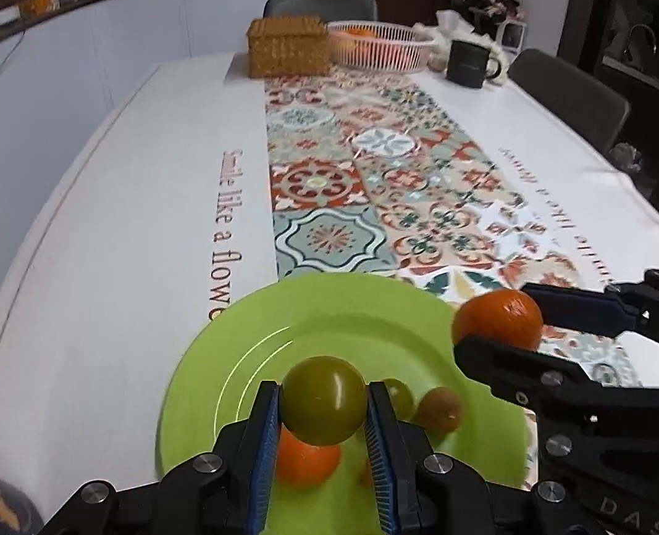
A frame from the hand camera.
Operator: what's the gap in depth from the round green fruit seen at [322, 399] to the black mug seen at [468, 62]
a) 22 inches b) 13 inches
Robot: a
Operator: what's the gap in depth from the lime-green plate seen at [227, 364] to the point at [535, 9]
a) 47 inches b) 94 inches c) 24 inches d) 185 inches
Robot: a
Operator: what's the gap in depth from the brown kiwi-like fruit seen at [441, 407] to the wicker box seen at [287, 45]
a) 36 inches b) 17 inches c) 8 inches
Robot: b
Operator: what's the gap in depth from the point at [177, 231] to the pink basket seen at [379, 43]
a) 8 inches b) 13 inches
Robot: b
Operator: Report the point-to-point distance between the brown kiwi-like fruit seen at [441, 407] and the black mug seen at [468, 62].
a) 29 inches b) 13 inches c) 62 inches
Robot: a
